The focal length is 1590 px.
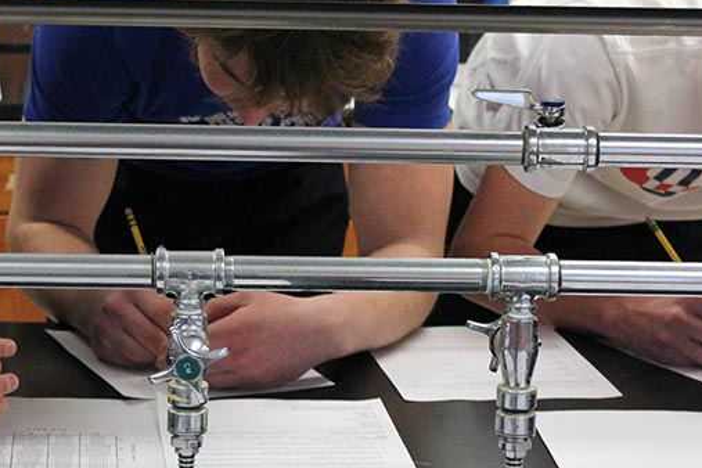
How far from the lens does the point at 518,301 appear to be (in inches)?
47.7

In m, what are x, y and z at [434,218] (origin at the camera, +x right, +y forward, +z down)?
(0.10, 1.94, -0.02)

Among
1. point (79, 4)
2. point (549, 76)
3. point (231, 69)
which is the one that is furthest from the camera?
point (549, 76)

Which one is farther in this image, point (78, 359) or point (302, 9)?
point (78, 359)

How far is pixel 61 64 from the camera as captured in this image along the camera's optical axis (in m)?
1.81

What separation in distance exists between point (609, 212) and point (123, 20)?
1038mm

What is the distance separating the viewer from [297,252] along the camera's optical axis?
2.19 m

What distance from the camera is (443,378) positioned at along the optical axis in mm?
1670

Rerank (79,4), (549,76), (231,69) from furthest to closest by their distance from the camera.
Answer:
(549,76) → (231,69) → (79,4)

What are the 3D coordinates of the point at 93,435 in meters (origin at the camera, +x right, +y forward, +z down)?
(-0.24, 1.48, 0.19)

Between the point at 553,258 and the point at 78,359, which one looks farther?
the point at 78,359

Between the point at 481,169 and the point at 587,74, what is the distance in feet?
1.04

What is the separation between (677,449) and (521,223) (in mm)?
455

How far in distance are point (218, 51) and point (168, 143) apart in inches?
15.1

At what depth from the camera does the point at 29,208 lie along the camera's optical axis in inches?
74.4

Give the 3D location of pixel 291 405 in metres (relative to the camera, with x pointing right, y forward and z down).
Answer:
(-0.06, 1.58, 0.17)

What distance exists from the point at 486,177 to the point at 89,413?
2.06ft

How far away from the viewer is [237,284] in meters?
1.19

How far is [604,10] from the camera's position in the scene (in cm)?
123

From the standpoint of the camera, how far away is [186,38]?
1768mm

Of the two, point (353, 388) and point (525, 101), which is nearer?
point (525, 101)

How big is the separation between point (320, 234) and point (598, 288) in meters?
1.06

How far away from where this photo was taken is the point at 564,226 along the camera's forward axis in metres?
2.19
